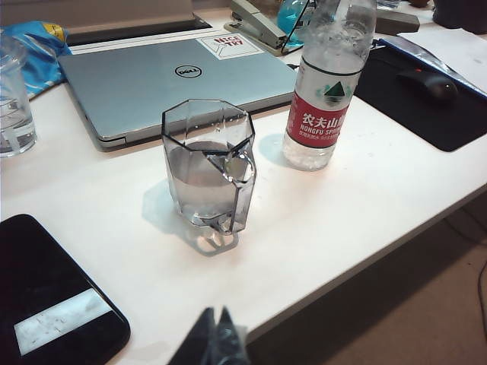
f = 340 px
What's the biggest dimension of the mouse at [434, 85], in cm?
Best guess, 10.2 cm.
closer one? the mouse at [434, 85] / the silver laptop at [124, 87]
Should be the silver laptop.
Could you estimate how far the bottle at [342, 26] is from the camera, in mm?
It's about 306 mm away.
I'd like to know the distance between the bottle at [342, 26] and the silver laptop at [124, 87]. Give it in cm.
Just about 30.2 cm.
